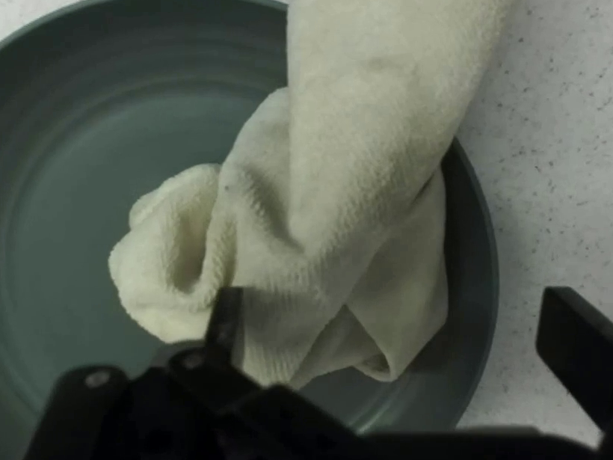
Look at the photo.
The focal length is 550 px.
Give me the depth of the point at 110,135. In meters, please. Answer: roughly 0.236 meters
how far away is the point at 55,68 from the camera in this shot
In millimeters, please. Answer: roughly 215 millimeters
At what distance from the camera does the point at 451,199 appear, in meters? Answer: roughly 0.227 meters
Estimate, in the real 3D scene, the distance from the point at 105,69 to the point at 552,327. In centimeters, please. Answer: roughly 18.9 centimeters
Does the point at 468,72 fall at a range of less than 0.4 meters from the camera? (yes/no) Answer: yes
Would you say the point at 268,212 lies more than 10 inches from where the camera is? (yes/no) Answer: no
